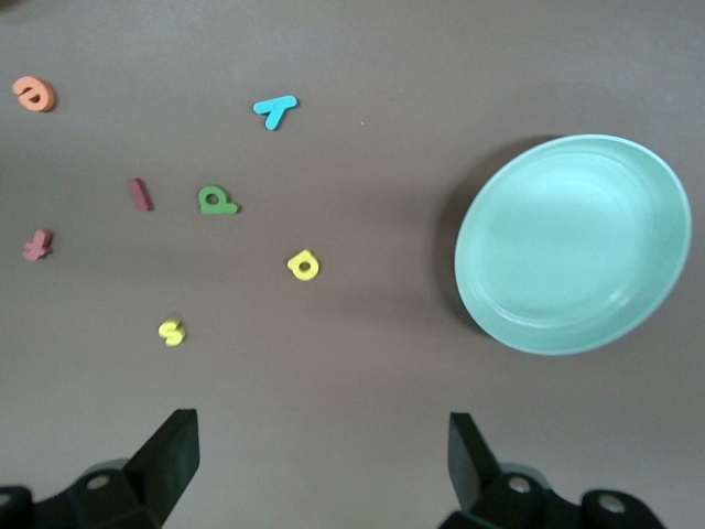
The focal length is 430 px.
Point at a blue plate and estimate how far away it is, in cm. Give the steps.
Pixel: (574, 239)
Opposite edges: (486, 331), (659, 158)
Span in pixels = √((659 - 486)² + (331 - 158)²) = 245 px
Real span ≈ 19.7 cm
Depth = focal length × real span / span in pixels = 430 × 19.7 / 245 = 34.6 cm
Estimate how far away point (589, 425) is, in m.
0.460
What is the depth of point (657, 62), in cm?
33.4
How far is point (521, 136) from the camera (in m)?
0.355
